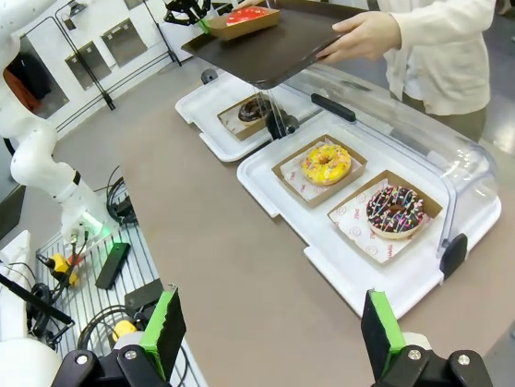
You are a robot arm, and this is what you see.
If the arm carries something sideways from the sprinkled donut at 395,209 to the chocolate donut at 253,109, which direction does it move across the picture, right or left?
Left
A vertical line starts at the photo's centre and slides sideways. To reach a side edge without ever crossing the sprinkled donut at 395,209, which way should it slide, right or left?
Left
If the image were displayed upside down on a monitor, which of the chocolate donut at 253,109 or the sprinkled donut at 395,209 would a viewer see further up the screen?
The sprinkled donut
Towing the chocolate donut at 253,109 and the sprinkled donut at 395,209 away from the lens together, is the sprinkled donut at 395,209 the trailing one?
Yes
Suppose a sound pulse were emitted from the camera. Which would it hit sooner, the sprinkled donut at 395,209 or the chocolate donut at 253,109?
The sprinkled donut
